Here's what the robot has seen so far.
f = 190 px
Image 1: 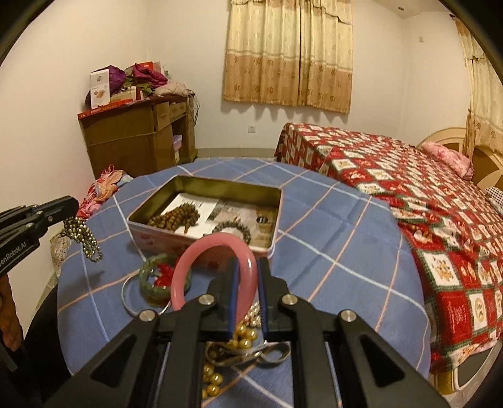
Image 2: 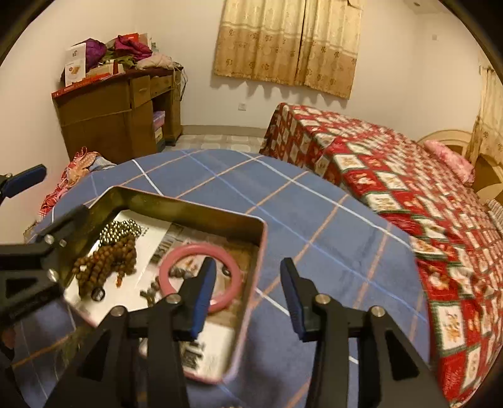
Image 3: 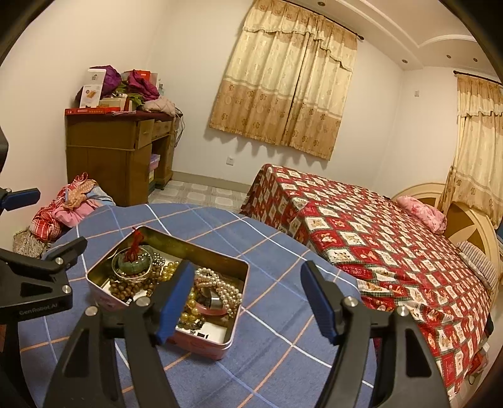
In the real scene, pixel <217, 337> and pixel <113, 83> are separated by 59.7 inches, point to point.
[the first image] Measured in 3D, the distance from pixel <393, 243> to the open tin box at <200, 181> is 13.9 inches.
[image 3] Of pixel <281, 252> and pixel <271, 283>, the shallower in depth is pixel <271, 283>.
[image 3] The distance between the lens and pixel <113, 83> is 33.6 inches.
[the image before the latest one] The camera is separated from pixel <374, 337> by 2.0 inches.
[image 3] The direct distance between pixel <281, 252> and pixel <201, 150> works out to 77.4 inches.
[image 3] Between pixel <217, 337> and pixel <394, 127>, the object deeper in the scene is pixel <394, 127>.
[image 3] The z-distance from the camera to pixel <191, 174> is 87.4 inches.
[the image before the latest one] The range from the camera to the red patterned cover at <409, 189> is 14.6 inches.
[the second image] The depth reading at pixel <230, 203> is 10.6 inches.
